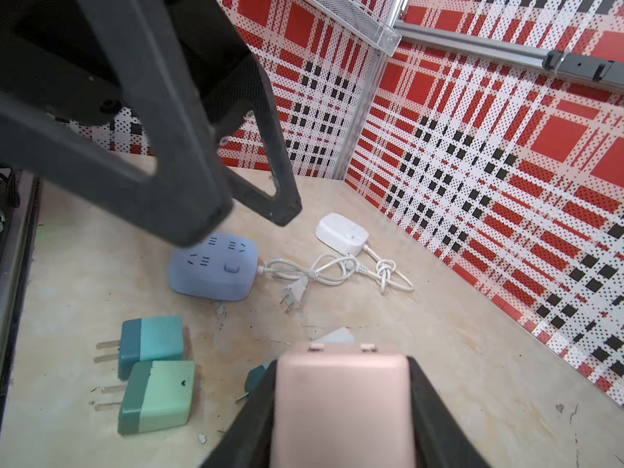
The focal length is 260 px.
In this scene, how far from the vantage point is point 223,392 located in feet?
0.824

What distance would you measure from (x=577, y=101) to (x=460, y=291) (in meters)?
0.418

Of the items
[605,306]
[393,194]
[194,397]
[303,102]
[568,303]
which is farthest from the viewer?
[393,194]

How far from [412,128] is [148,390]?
789 mm

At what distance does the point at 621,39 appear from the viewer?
40.8cm

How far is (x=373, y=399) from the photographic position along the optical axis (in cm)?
7.4

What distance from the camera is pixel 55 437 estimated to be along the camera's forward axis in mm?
198

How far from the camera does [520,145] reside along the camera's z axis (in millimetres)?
543

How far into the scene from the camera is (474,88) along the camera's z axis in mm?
603

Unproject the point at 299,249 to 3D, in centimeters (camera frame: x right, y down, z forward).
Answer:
(-1.9, 2.5, 48.3)

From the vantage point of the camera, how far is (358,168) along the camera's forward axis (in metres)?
0.915

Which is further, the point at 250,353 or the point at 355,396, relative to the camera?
the point at 250,353

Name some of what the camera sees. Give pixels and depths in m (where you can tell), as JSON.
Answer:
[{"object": "half-hidden plug", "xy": [257, 376]}, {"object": "blue socket block", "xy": [215, 271], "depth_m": 0.327}]

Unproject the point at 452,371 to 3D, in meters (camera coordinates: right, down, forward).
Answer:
(0.201, 0.182, 0.357)

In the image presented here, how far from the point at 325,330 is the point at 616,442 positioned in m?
0.456

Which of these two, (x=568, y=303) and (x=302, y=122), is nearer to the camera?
(x=568, y=303)

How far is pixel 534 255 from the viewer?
54.5cm

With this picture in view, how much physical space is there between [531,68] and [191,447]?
782mm
